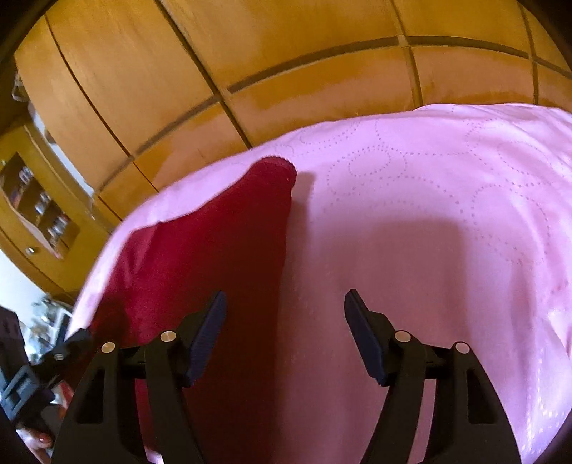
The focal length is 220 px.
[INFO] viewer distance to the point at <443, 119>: 248 mm.
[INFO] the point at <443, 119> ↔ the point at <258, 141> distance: 384 mm.
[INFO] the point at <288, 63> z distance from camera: 319 mm.
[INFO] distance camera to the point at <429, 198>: 178 mm.
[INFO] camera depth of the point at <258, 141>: 464 mm.
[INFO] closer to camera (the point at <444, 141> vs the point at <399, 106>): The point at <444, 141>.
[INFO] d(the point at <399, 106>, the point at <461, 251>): 361 mm.
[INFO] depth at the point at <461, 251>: 130 mm.
